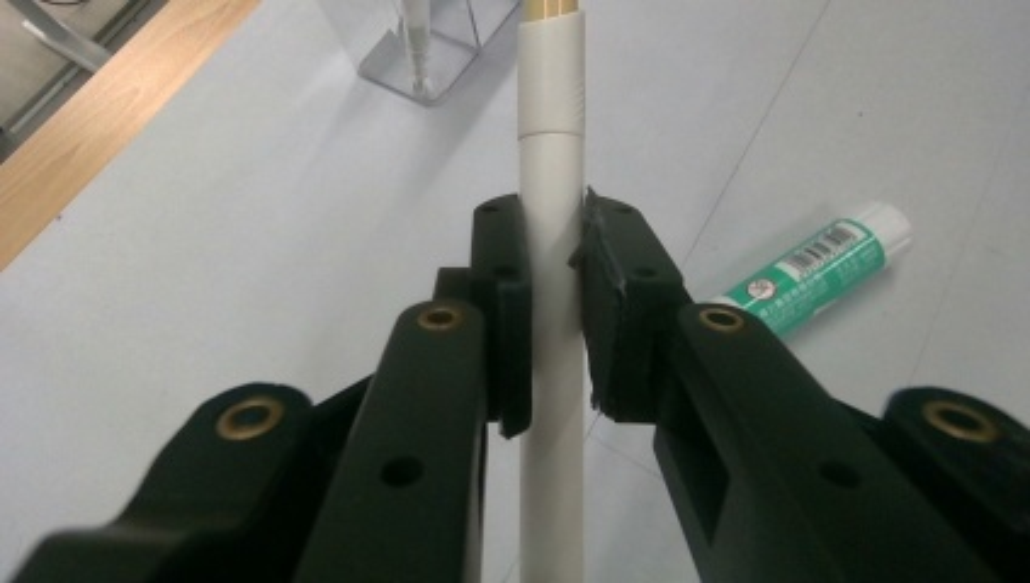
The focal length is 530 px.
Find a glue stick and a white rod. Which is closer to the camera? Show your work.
Glue stick: pixel (819, 270), depth ≈ 18.9 cm
White rod: pixel (547, 35), depth ≈ 9.3 cm
Comparison: 9.3 < 18.9
Answer: white rod
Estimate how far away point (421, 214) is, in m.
0.252
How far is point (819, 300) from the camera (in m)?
0.190
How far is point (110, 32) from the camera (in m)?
1.319
